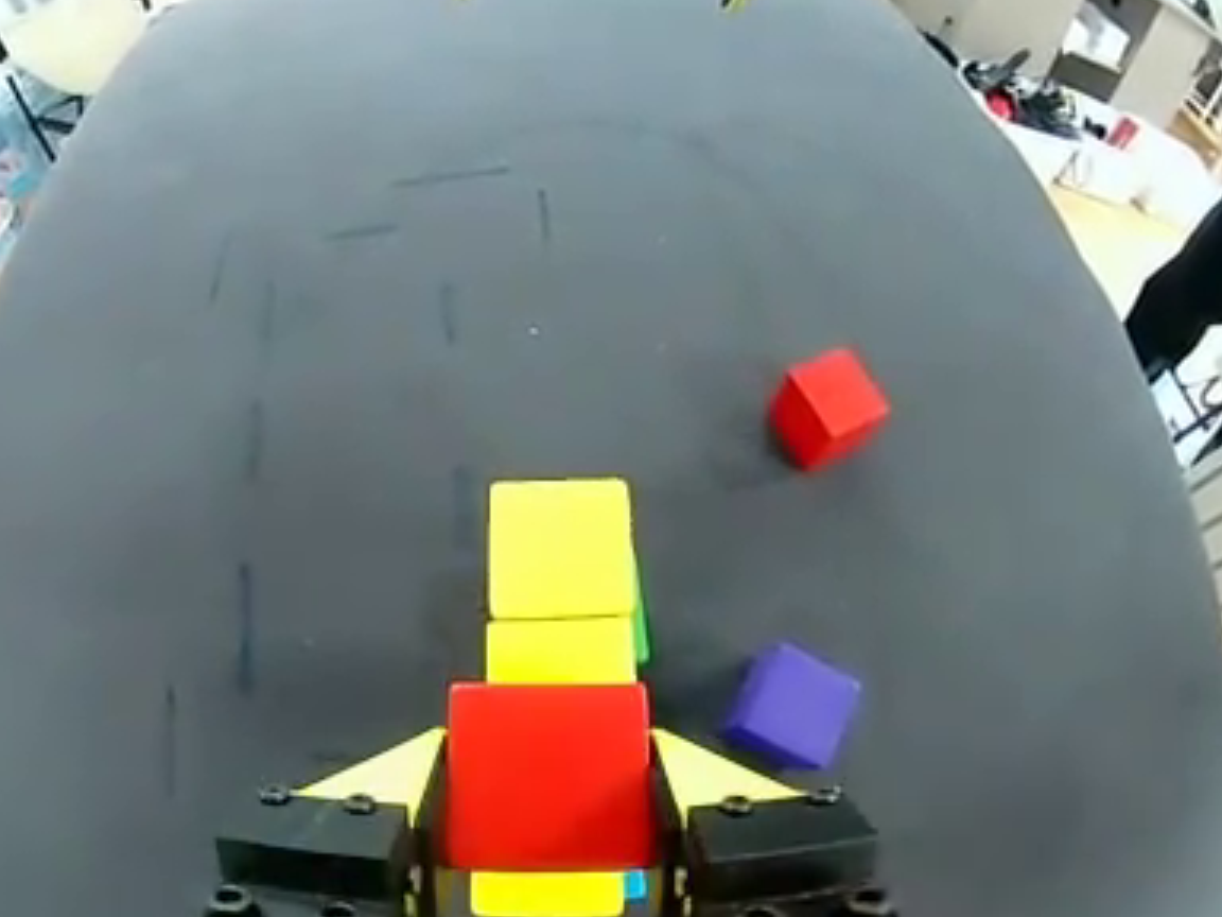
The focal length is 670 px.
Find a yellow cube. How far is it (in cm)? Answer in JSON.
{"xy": [561, 552], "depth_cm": 14.2}
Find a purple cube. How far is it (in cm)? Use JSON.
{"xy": [793, 708], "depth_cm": 18.3}
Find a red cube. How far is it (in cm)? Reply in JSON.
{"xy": [828, 405], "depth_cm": 22.4}
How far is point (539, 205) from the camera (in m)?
0.305
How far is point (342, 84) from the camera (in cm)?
35.8
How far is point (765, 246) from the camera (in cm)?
29.5
